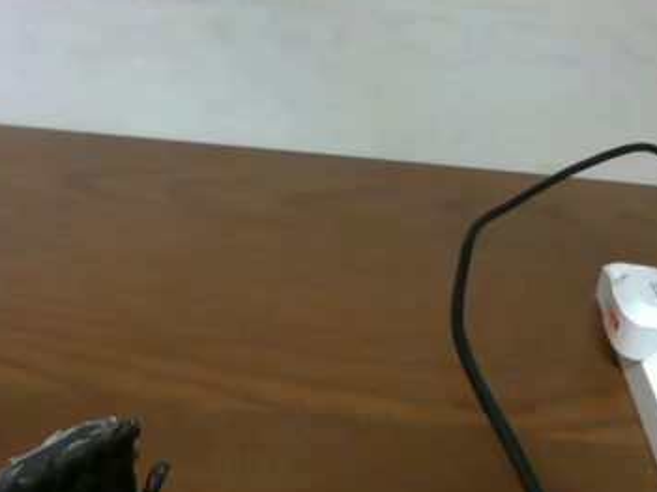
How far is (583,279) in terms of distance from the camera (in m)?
0.43

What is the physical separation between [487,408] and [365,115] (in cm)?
34.7

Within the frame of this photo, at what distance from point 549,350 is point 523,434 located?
0.246 ft

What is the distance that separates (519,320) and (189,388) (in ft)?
0.68

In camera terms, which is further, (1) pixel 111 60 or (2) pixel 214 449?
(1) pixel 111 60

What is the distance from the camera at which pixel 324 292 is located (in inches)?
16.42

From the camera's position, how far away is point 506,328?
0.38 m

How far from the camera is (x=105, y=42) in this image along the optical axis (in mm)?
603

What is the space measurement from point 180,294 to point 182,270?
0.03 metres

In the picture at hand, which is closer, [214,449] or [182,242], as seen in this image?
[214,449]

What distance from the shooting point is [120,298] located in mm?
414

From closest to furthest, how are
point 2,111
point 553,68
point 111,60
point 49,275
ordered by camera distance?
point 49,275 → point 553,68 → point 111,60 → point 2,111

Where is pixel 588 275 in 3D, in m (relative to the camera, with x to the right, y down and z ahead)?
(0.195, 0.022, 0.431)

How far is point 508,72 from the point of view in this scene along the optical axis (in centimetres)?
54.0

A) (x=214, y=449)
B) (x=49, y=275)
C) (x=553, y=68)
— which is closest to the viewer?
(x=214, y=449)

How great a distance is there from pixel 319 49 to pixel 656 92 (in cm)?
31.3

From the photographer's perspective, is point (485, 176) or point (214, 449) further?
point (485, 176)

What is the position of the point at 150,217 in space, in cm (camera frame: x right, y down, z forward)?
(-13.6, -2.2, 50.5)

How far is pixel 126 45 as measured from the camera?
0.60 metres

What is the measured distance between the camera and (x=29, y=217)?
506mm

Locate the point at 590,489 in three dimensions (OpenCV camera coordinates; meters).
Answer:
(0.126, 0.117, 0.274)

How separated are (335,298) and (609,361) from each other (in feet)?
0.59

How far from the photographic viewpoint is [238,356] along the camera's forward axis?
36.2 cm
